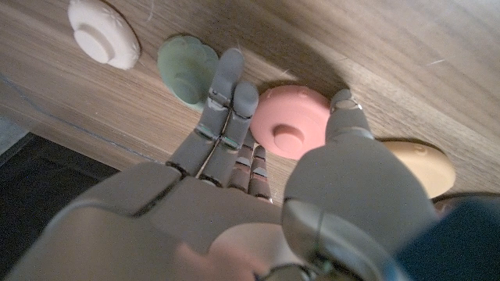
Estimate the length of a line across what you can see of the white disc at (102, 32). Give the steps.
Actual size ~ 4.2 cm
Opposite edges: (84, 51), (120, 14)
Apparent size = sqrt((120 - 84)**2 + (51 - 14)**2) = 52 px
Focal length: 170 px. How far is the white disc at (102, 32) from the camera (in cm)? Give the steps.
Distance = focal length * actual size / apparent size = 170 * 4.2 / 52 = 13.7 cm
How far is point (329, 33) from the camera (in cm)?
10.7
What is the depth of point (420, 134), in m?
0.141
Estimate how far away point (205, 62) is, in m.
0.132
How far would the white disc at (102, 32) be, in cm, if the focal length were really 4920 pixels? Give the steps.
Distance = focal length * actual size / apparent size = 4920 * 4.2 / 52 = 397.4 cm
